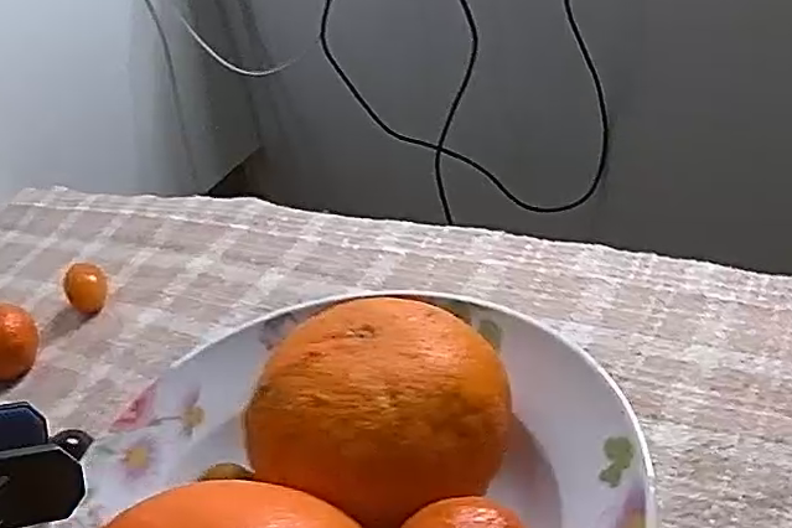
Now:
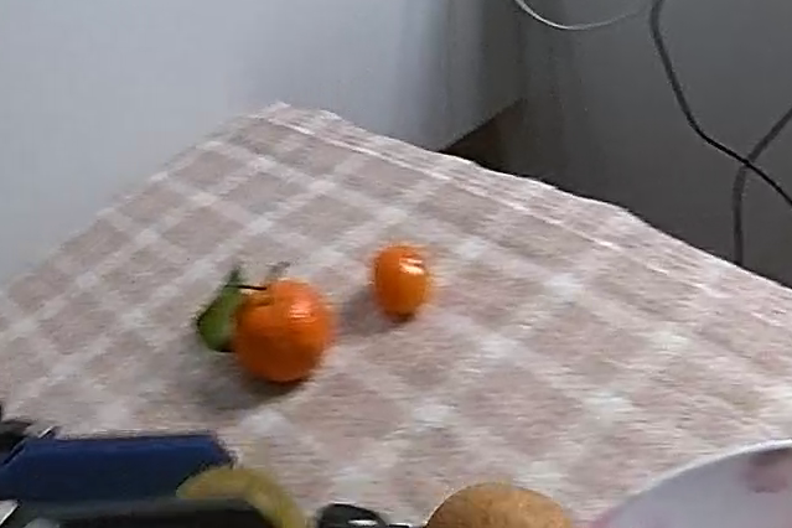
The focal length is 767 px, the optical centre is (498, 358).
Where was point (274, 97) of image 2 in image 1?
[24, 185]
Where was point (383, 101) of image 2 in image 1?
[130, 172]
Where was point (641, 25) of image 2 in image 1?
[319, 54]
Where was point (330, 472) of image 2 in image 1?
hidden
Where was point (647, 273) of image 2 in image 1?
[264, 238]
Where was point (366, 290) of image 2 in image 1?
[66, 305]
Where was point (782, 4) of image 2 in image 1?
[428, 1]
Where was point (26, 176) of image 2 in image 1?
out of view
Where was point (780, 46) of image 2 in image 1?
[436, 38]
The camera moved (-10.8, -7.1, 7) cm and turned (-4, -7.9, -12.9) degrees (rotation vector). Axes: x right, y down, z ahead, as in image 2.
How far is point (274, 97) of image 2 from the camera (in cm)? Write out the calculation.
Same point in image 1: (24, 185)
Lens distortion: too large to triangulate
Estimated depth ≈ 48.2 cm
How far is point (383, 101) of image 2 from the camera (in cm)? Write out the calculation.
Same point in image 1: (130, 172)
Lens distortion: too large to triangulate
Estimated depth ≈ 56.6 cm
